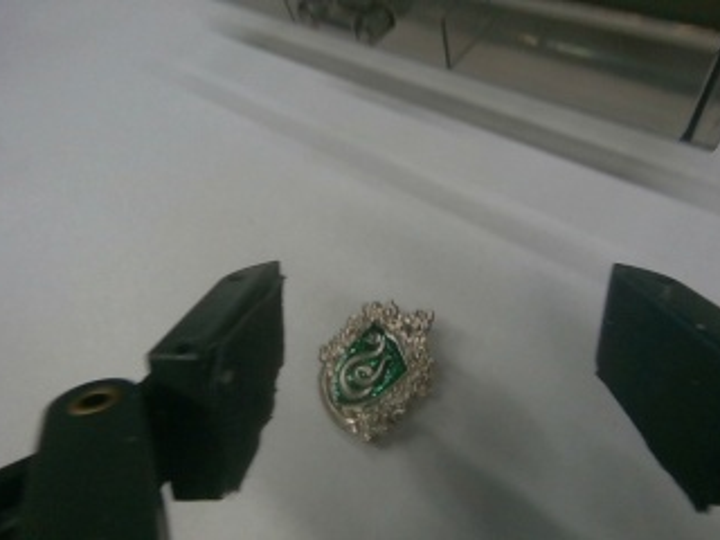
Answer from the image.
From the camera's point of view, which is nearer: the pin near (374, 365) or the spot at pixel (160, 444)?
spot at pixel (160, 444)
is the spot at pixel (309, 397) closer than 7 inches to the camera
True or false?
true
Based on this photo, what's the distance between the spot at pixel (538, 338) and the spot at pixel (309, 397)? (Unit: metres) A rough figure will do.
0.07
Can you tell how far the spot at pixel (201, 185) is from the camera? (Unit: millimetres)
203
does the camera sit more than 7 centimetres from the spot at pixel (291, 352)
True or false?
true
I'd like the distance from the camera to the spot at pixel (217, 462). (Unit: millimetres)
71
